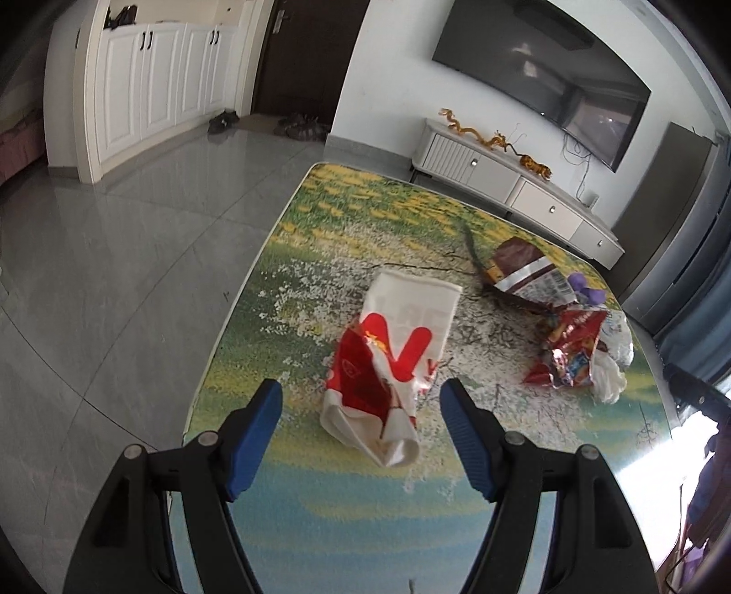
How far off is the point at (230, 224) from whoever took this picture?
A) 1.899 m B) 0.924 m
B) 0.924 m

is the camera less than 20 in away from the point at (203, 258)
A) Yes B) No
B) No

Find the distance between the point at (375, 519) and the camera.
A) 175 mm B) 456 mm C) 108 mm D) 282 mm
C) 108 mm

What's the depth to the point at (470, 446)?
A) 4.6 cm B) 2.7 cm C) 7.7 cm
C) 7.7 cm

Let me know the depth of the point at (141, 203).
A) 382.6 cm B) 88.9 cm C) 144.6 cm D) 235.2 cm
B) 88.9 cm

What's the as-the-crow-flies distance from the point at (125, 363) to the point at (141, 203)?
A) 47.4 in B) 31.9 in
B) 31.9 in

